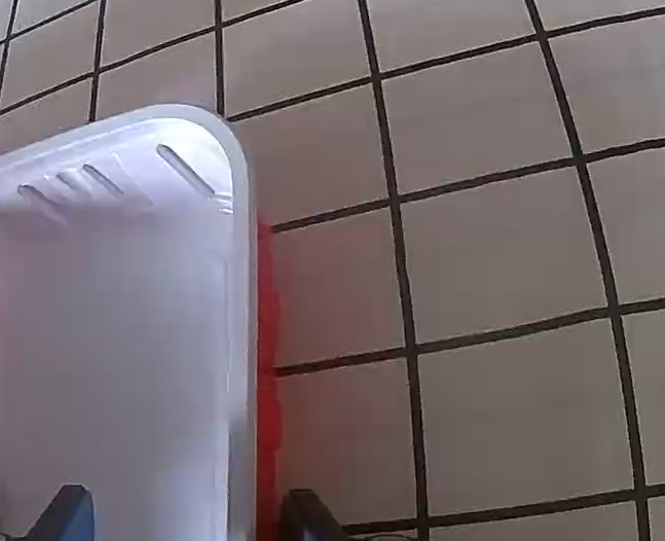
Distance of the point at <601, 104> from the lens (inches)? about 7.1 in
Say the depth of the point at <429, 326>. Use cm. about 17.5 cm
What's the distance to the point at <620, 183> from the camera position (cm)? about 17.2 cm
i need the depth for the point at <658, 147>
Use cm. about 17.2 cm
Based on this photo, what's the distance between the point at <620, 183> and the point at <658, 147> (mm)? about 14 mm
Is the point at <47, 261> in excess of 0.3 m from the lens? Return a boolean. false
